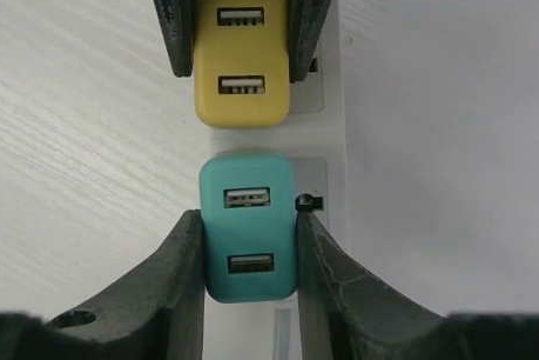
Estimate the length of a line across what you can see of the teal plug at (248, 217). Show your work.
Actual size ≈ 4.0 cm
Edges: (245, 152), (252, 300)
Size in the image = √((252 - 245)² + (300 - 152)²) = 148 px
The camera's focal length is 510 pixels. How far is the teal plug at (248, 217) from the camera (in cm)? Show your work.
Distance from the camera = focal length · actual size / size in the image = 510 · 4.0 / 148 = 13.8 cm
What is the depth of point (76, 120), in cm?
21.0
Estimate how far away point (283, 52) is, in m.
0.133
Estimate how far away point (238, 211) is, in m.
0.135
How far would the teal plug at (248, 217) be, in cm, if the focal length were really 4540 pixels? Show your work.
Distance from the camera = focal length · actual size / size in the image = 4540 · 4.0 / 148 = 122.7 cm
